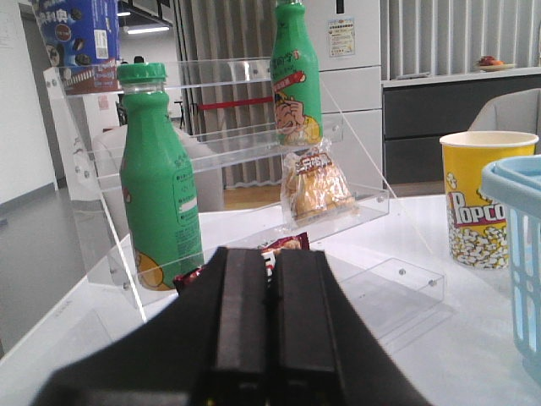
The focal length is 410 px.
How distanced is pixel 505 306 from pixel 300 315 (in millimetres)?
502

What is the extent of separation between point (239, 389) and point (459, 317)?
1.577 ft

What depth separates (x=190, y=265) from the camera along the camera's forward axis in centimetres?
38.7

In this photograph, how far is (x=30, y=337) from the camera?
0.523 meters

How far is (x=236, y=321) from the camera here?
0.084m

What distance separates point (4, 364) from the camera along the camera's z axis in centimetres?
47.0

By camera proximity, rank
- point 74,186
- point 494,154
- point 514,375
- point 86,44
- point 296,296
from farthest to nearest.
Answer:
point 494,154 > point 74,186 > point 86,44 > point 514,375 > point 296,296

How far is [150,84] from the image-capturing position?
35.7 cm

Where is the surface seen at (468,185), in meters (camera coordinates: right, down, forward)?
(0.264, 0.002, 0.557)

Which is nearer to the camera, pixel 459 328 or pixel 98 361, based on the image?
pixel 98 361

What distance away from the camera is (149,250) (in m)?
0.381

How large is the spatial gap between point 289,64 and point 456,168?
26.4 centimetres

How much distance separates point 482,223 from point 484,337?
17.3 centimetres

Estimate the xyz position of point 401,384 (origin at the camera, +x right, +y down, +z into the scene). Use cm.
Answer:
(2.2, 3.3, 6.9)

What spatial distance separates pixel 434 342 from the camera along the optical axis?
440 mm

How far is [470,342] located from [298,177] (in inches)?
9.97

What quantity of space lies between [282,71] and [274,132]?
0.079m

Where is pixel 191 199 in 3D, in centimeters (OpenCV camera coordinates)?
(-7.5, 1.4, 39.0)

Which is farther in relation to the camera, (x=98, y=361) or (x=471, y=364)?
(x=471, y=364)

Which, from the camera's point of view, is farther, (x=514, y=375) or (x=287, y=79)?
(x=287, y=79)

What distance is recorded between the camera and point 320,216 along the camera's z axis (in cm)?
49.5

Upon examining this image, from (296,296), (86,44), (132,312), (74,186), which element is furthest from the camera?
(132,312)

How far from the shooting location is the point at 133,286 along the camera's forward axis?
1.174 ft
